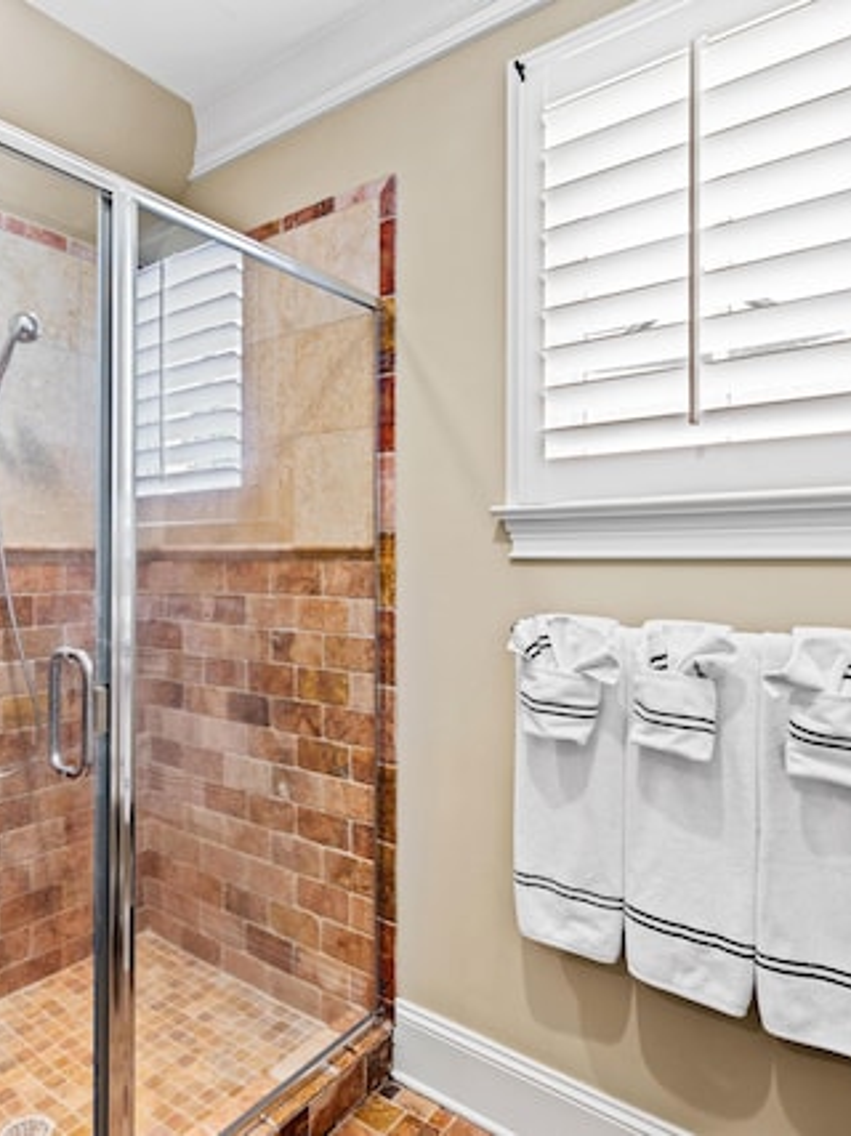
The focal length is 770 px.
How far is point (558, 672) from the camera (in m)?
1.382
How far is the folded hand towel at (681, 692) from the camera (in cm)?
124.7
